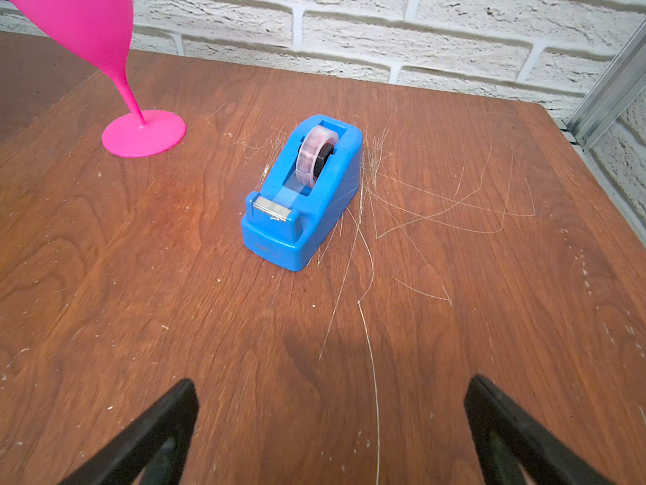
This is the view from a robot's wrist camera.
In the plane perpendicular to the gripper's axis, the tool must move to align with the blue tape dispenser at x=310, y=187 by 0.7 inches to the left and 1.2 inches up.
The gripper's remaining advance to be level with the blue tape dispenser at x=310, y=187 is 4.9 inches.
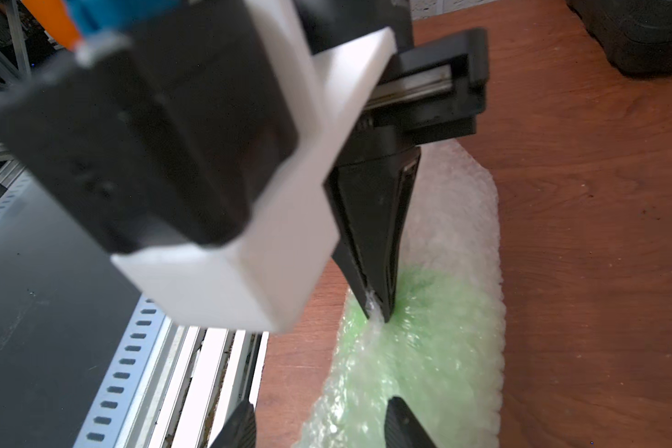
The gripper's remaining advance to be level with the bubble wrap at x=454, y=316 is 2.3 inches.
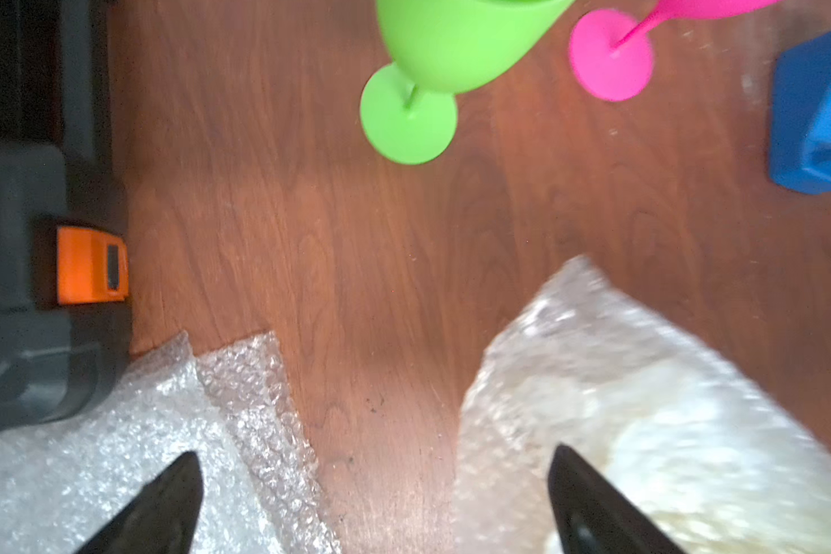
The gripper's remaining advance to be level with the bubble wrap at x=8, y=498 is 2.8 inches.
